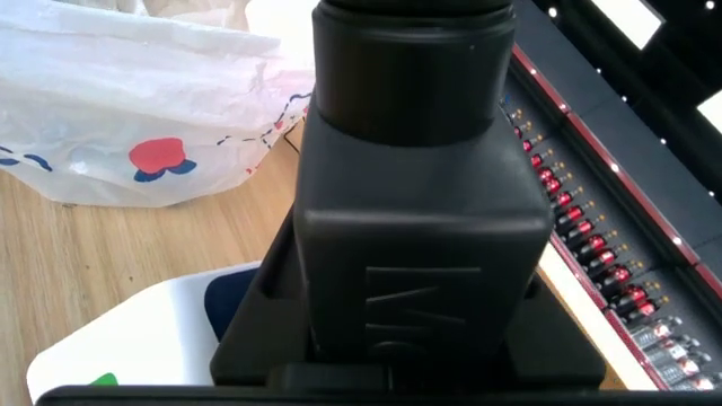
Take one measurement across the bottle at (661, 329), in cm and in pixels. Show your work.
Physical span ≈ 25.0 cm
Edges: (634, 341), (682, 320)
Span in pixels = √((682 − 634)² + (341 − 320)²) = 52 px
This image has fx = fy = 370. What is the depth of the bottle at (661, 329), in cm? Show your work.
Distance from the camera = focal length × physical span / span in pixels = 370 × 25.0 / 52 = 177.9 cm
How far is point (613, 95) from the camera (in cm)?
230.4
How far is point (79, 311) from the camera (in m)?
0.127
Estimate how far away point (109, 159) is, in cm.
14.0
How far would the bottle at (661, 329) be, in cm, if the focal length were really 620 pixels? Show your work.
Distance from the camera = focal length × physical span / span in pixels = 620 × 25.0 / 52 = 298.1 cm
